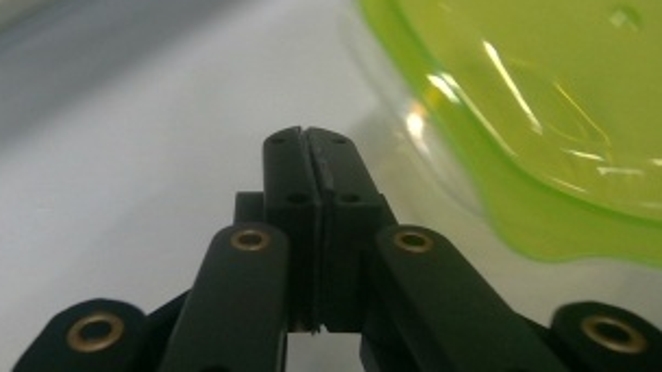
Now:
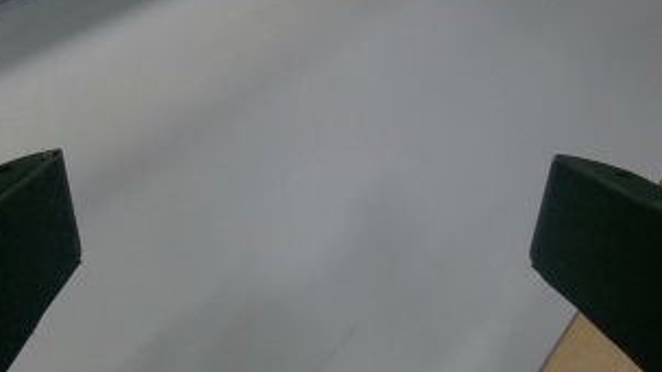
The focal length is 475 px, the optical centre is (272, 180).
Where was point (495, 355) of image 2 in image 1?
out of view
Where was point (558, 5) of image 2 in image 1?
out of view
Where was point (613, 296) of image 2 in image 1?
on the gripper
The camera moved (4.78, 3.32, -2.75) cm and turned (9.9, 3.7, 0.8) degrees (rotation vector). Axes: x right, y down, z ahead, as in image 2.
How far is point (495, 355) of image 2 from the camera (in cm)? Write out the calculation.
In image 1: out of view, so can't triangulate
Depth ≈ 13.6 cm
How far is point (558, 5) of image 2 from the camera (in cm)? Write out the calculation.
In image 1: out of view, so can't triangulate
Depth ≈ 23.7 cm
